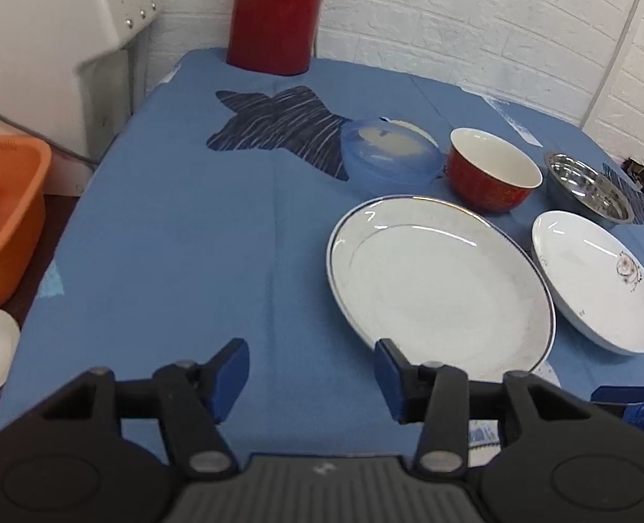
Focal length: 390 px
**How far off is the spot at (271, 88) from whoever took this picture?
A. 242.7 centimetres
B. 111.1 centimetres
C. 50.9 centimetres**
C

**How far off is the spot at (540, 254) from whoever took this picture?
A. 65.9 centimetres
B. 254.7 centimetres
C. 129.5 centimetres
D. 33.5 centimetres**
D

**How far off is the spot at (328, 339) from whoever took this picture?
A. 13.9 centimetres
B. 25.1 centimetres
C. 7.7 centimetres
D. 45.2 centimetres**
B

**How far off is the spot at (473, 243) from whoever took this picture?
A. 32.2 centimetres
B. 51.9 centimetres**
A

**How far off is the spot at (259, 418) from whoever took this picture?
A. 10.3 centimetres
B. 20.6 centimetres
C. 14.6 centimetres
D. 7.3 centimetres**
B

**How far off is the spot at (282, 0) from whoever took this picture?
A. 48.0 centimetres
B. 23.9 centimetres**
A

